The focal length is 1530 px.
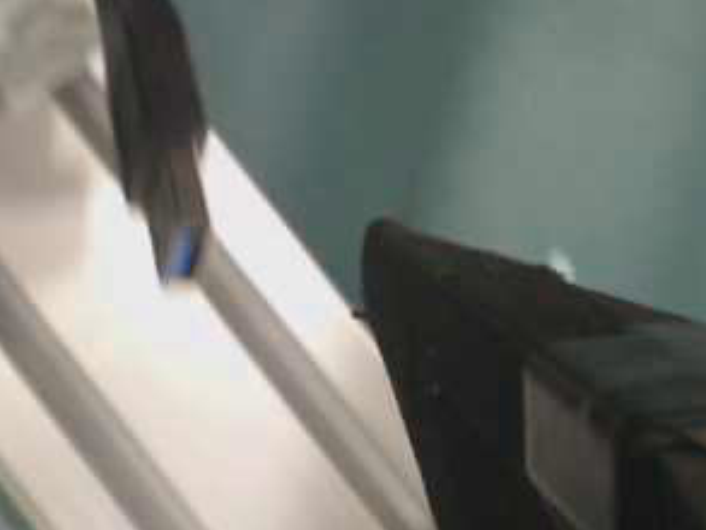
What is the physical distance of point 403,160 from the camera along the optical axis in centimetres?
26.8

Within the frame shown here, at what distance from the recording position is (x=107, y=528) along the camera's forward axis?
0.20 metres

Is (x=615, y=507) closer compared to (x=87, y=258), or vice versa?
(x=615, y=507)

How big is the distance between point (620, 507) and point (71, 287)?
0.12 m

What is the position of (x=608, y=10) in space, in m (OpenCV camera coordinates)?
(0.048, -0.048, 0.298)

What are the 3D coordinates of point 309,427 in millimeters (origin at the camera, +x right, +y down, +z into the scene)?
(-6, 22, 215)

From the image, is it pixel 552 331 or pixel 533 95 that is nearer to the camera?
pixel 552 331

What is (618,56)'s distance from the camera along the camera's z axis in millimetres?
296

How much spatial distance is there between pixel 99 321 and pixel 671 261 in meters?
0.12

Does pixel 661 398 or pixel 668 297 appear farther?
pixel 668 297

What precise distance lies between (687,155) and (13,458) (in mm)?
154

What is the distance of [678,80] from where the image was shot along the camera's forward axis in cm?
30.1

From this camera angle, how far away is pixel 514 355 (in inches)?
4.64

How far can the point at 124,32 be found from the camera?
0.15 meters

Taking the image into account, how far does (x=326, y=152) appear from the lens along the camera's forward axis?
26.1 cm

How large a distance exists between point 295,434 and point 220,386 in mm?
12

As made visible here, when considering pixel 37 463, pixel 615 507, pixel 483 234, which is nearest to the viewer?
pixel 615 507

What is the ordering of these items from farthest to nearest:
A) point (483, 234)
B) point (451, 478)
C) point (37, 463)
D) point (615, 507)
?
point (483, 234)
point (37, 463)
point (451, 478)
point (615, 507)

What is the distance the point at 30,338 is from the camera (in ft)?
0.65

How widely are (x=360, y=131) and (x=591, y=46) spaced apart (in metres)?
0.05

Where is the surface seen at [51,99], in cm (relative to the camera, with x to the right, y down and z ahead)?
(-4.1, -2.2, 20.6)

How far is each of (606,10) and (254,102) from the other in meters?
0.08

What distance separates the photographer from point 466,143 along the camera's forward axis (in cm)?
27.5
